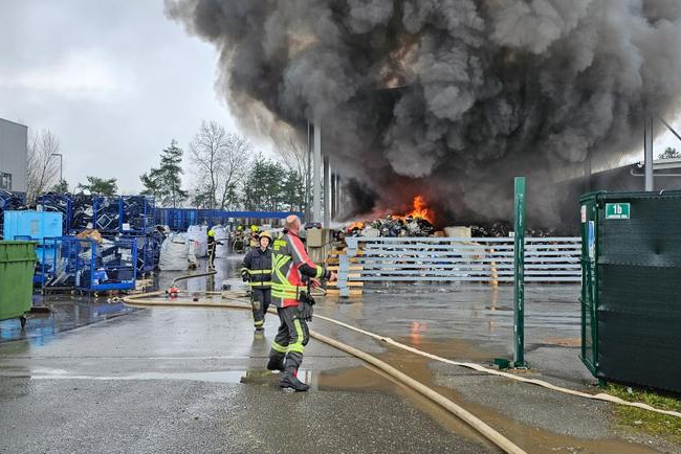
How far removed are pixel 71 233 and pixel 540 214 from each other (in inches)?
652

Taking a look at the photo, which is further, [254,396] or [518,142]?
[518,142]

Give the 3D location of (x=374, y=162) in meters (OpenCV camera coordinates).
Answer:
(1.48, -2.80, 24.05)

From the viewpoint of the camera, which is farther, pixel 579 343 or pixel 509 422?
pixel 579 343

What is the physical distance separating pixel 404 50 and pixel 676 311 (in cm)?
2027

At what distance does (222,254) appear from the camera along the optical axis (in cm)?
2822

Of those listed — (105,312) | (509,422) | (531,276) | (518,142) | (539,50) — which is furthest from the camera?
(518,142)

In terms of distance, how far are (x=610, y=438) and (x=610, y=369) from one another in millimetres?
1055

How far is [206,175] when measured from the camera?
4987 centimetres

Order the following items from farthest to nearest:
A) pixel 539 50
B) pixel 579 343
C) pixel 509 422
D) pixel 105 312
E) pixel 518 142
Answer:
pixel 518 142 > pixel 539 50 > pixel 105 312 > pixel 579 343 > pixel 509 422

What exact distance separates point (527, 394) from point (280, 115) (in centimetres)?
2073

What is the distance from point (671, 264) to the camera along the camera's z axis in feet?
14.0

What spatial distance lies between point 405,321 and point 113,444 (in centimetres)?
569

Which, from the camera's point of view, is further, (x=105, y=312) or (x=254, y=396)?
(x=105, y=312)

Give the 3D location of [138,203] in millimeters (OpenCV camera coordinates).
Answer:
(-5468, -640, 15100)

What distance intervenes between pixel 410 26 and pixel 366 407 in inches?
748

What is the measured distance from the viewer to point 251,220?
48026 mm

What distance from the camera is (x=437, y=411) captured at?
14.2 feet

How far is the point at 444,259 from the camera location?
14.1 m

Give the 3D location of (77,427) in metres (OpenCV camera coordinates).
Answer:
(-1.88, 1.43, 3.99)

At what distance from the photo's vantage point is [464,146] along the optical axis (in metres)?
21.0

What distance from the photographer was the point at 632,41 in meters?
20.4

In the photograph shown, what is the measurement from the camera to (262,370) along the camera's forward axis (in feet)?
18.3
